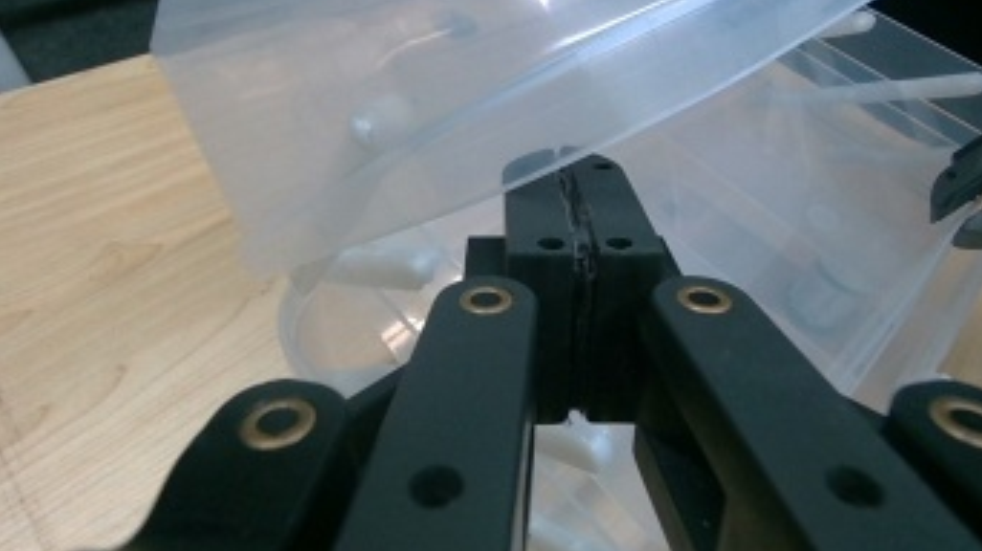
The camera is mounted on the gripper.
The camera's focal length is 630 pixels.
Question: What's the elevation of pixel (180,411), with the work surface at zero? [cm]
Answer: 0.0

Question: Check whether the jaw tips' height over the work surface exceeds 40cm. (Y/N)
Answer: N

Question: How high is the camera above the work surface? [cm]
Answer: 29.3

